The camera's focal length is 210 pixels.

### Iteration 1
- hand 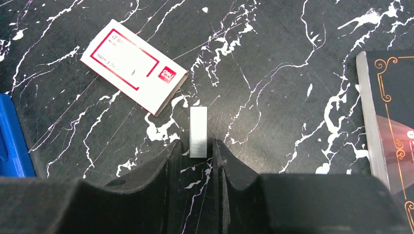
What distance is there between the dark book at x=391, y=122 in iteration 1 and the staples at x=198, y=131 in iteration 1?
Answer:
13.5cm

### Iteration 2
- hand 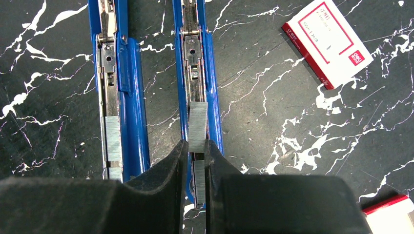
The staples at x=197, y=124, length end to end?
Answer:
3.6cm
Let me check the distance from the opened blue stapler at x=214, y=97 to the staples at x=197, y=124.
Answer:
3.7cm
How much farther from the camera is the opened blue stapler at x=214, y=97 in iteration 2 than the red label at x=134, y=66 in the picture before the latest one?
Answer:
2.6cm

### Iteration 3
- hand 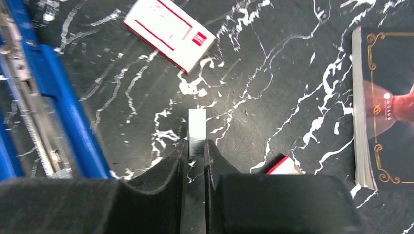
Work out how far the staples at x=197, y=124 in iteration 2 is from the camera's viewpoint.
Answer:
14.8cm
